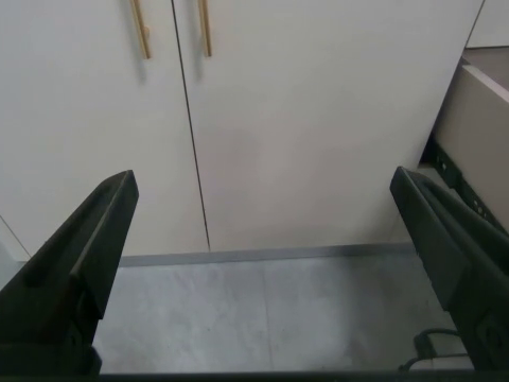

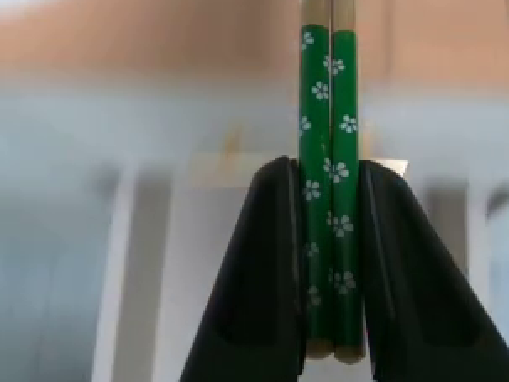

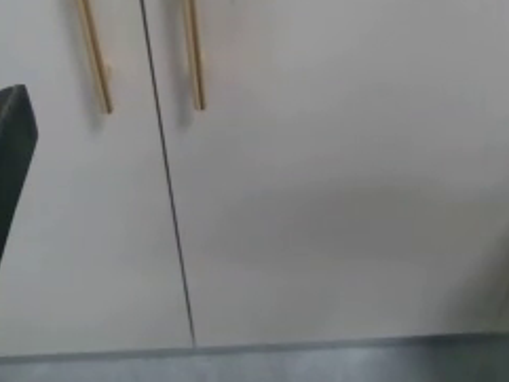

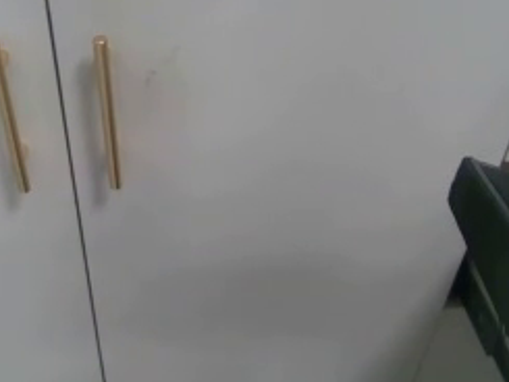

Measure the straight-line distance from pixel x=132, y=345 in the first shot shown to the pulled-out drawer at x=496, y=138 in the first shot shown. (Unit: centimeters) Roughly 74.1 cm.
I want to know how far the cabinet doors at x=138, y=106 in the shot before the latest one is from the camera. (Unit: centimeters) Around 61.7 cm.
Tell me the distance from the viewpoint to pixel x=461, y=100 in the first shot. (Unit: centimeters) It's 55.8 cm away.
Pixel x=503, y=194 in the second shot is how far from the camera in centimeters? Pixel x=503, y=194 in the second shot sits about 51.2 cm away.
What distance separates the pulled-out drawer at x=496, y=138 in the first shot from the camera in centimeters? I'd estimate 49.2 cm.
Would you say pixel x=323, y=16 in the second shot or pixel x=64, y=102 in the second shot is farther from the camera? Pixel x=64, y=102 in the second shot, it's more distant.
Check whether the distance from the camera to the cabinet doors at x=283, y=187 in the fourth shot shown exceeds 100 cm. No.
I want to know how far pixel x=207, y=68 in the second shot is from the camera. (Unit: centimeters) I'd estimate 27.8 cm.
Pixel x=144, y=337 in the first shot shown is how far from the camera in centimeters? About 72.5 cm from the camera.
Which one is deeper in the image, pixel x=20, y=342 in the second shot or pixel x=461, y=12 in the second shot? Looks like pixel x=20, y=342 in the second shot.
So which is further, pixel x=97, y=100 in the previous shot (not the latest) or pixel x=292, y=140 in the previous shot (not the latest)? Pixel x=292, y=140 in the previous shot (not the latest) is deeper.
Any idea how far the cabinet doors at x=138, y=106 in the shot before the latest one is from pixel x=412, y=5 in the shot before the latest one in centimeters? Estimated: 25.2 cm.
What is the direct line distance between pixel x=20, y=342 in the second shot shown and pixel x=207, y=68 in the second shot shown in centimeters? Approximately 90.6 cm.
